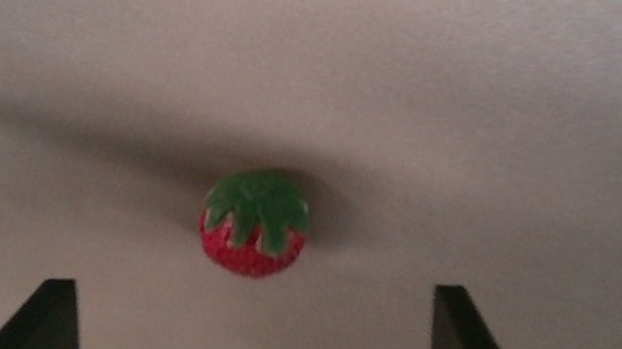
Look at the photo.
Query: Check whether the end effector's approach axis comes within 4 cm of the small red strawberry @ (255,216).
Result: Yes
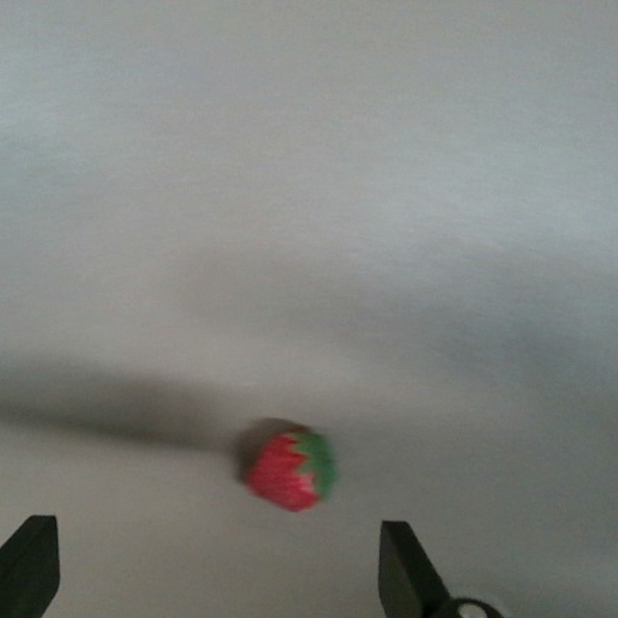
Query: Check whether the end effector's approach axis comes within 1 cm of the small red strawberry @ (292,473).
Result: No
